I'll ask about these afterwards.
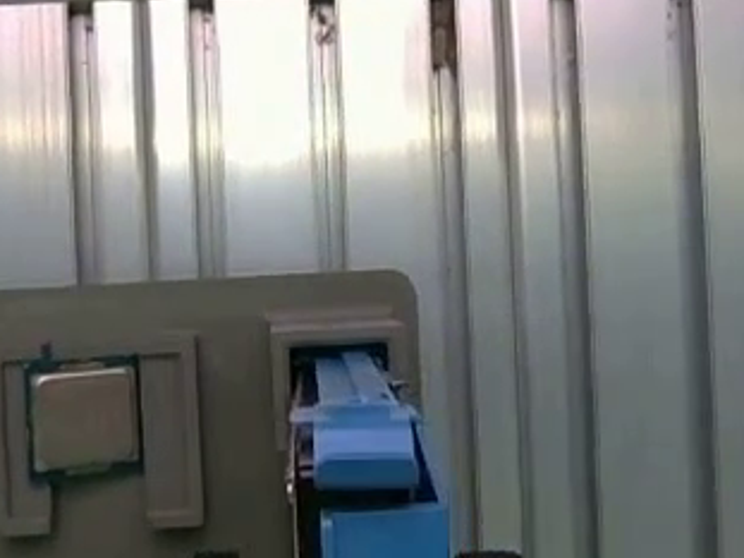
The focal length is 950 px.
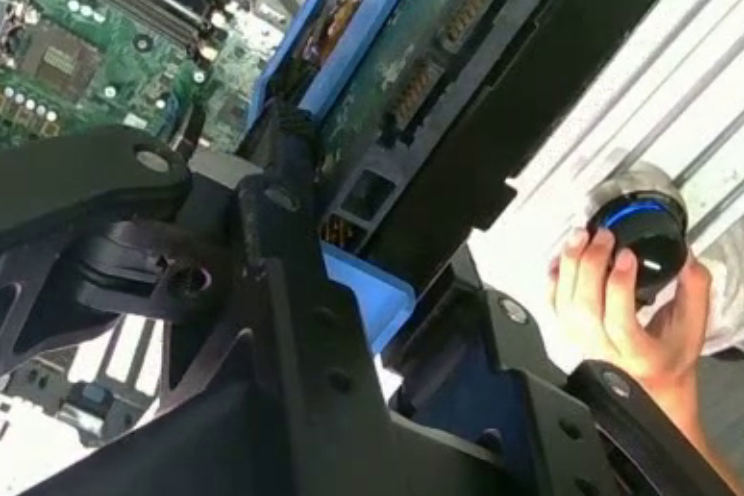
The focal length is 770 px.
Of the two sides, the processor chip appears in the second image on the left.
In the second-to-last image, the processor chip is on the left.
